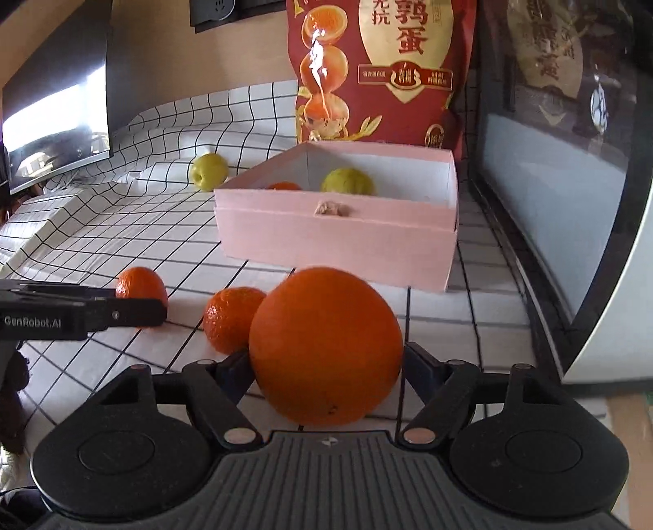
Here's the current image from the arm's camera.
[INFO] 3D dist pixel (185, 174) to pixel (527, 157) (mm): 514
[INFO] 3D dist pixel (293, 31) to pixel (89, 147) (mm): 469
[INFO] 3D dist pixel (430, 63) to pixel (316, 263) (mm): 278
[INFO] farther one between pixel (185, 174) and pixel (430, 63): pixel (185, 174)
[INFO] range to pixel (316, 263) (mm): 244
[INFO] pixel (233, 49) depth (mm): 427
